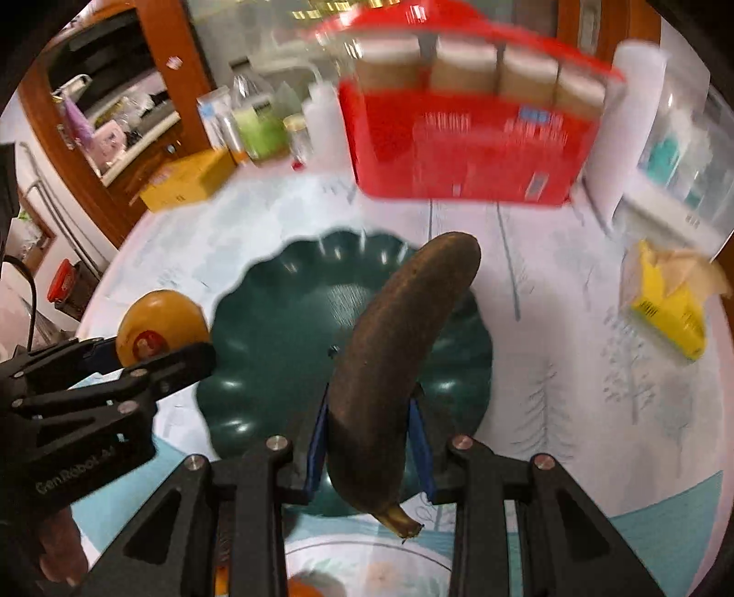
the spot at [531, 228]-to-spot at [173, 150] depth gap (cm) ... 71.7
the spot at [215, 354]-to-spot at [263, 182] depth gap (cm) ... 24.9
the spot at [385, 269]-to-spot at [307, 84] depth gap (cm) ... 6.2
